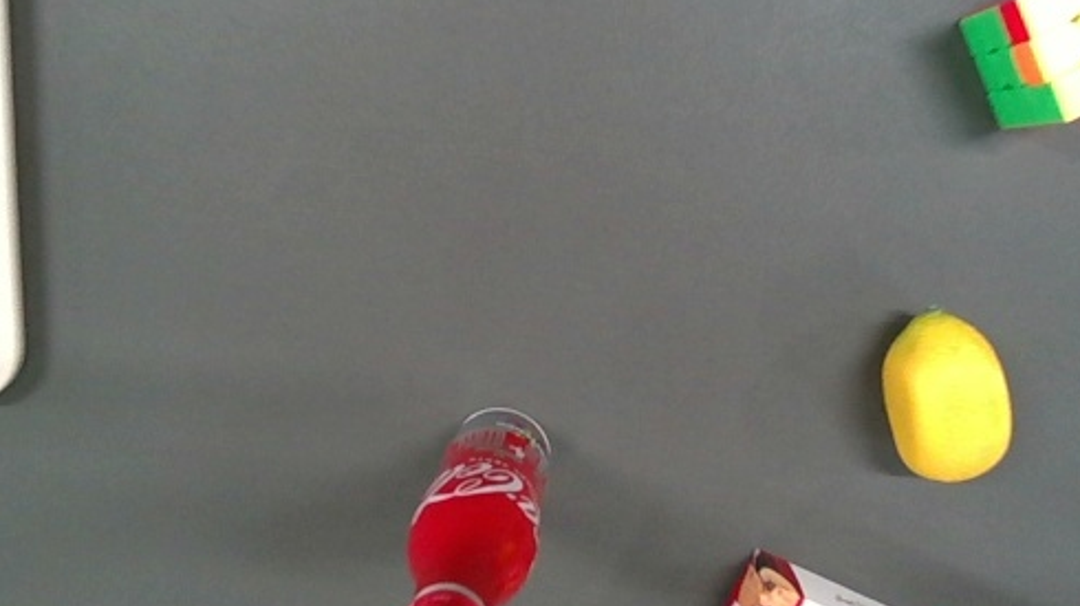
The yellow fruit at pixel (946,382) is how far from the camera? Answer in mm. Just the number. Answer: 387
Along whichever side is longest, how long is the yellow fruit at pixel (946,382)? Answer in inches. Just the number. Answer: 3.2
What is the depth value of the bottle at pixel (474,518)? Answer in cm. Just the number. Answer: 33.0
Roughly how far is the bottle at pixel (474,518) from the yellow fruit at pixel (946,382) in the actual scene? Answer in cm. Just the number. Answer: 22.5
